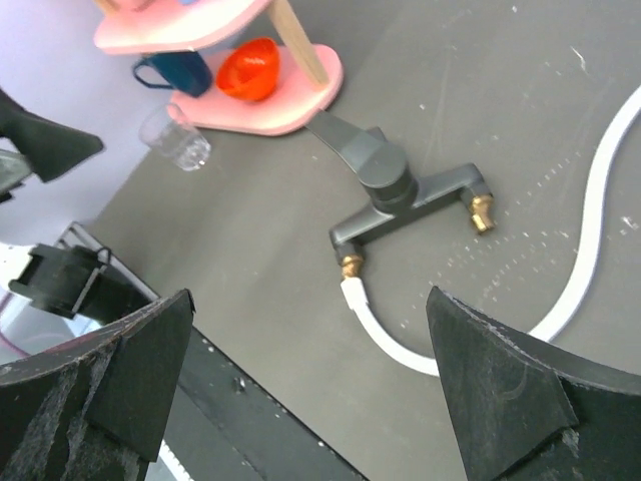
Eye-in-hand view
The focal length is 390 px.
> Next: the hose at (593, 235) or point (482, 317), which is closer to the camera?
Point (482, 317)
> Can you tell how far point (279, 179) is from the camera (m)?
0.570 metres
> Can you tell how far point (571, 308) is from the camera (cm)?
32.3 centimetres
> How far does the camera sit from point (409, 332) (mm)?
384 millimetres
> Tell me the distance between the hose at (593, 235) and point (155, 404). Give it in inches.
14.6 inches
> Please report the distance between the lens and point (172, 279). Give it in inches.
22.7 inches
